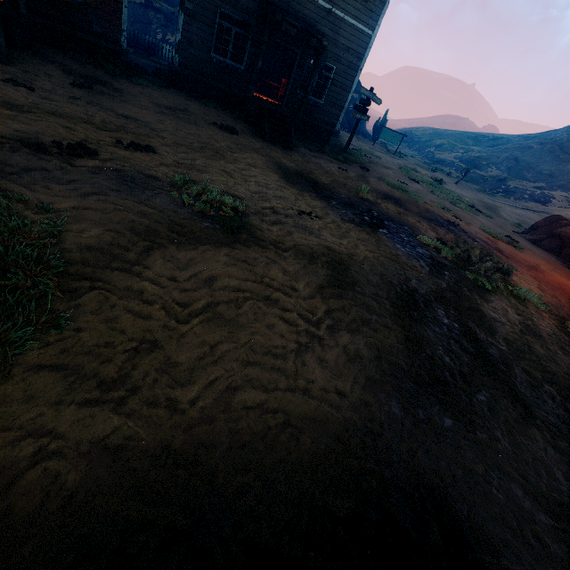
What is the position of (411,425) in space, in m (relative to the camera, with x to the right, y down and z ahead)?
(1.13, 1.25, 2.54)

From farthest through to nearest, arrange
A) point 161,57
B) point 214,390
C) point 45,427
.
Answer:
point 161,57
point 214,390
point 45,427

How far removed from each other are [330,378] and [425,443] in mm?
936

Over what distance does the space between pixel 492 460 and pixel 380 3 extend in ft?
55.2

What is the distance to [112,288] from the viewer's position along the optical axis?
8.57 feet

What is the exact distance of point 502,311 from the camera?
541cm

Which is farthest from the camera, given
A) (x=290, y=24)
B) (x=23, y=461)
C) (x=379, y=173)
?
(x=379, y=173)

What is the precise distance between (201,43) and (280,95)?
8717 mm

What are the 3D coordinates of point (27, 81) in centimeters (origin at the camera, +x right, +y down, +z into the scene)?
(-590, -466, 652)

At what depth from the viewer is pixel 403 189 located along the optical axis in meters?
13.7

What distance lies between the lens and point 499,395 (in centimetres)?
331

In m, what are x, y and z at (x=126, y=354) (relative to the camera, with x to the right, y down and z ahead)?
(-1.18, 0.51, 2.12)

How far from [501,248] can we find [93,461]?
42.6 ft

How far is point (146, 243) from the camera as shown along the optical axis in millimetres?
3164

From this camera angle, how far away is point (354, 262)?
15.3ft

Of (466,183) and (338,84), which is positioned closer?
(338,84)

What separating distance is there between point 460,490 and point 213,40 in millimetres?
15217

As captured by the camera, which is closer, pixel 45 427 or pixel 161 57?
pixel 45 427

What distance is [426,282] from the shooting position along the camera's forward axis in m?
5.07

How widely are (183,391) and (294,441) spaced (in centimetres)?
87

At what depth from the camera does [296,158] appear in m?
10.3

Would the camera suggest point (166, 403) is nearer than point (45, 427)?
No

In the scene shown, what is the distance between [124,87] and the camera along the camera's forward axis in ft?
28.8
